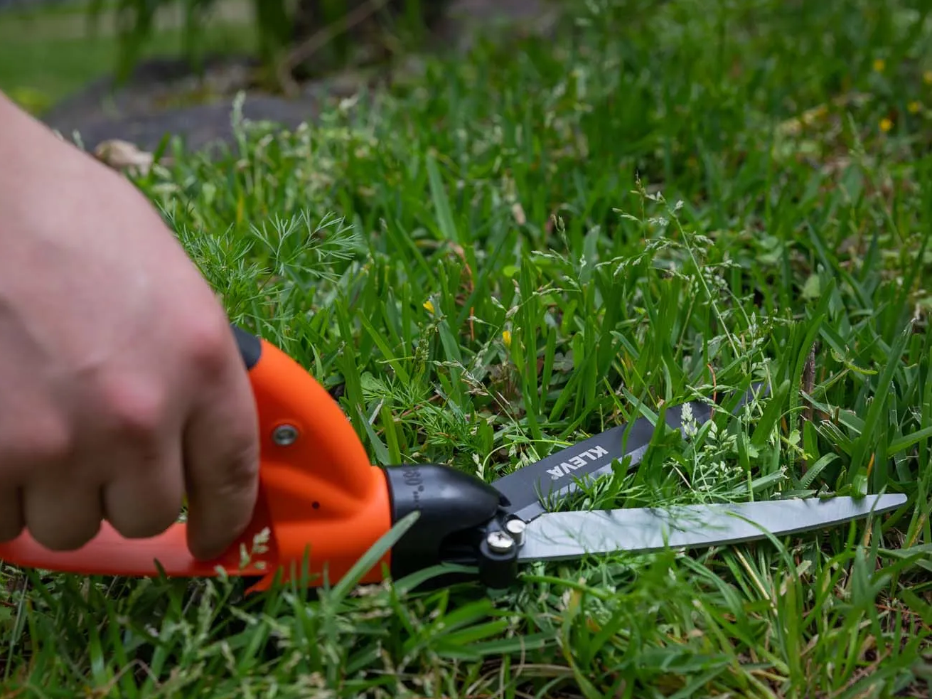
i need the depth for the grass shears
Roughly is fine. 54 centimetres.
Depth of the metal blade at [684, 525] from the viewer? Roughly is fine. 58 centimetres, roughly.
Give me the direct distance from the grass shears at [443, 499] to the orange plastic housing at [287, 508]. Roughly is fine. The distance is about 6 centimetres.
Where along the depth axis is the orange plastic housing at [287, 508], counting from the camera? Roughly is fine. Close to 54 centimetres.
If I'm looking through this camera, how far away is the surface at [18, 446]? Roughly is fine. It's roughly 44 centimetres from the lens.
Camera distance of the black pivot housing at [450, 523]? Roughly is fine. The camera is 54 centimetres from the black pivot housing at [450, 523].
